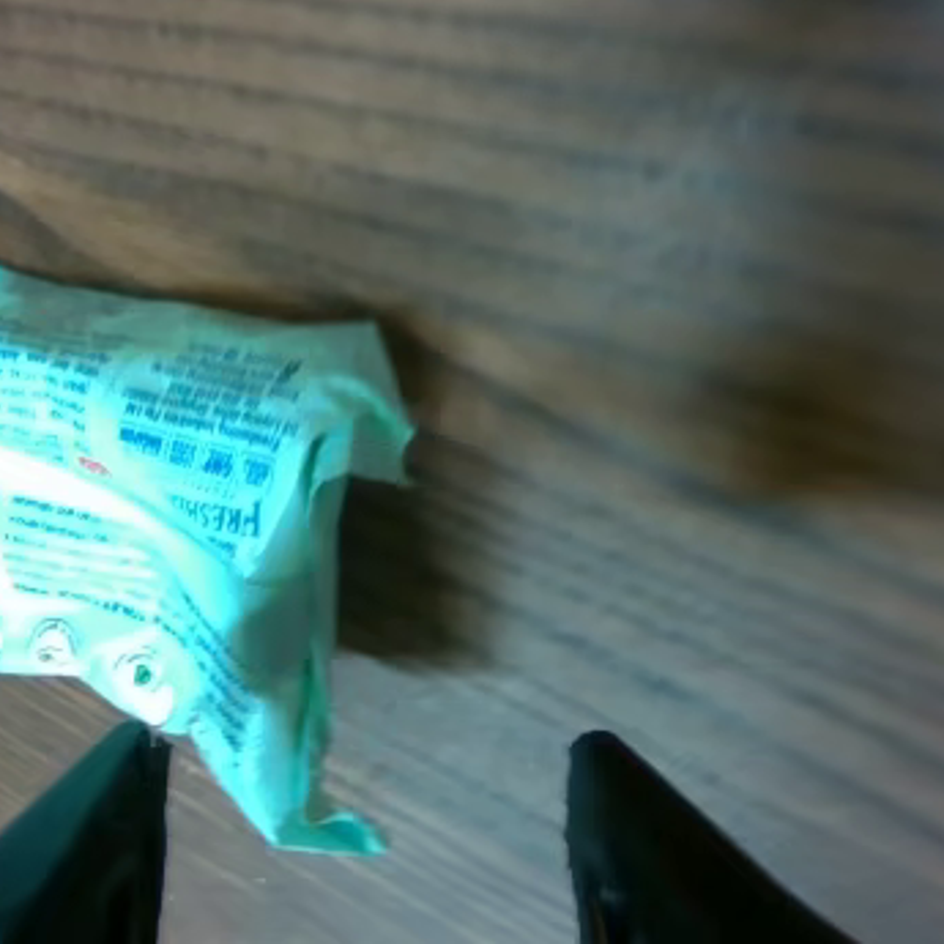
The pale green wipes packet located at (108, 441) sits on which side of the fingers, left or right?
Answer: left
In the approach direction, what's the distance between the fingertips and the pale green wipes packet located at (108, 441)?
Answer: around 29 mm
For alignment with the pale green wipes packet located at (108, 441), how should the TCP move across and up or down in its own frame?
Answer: left by 35 mm, up by 26 mm
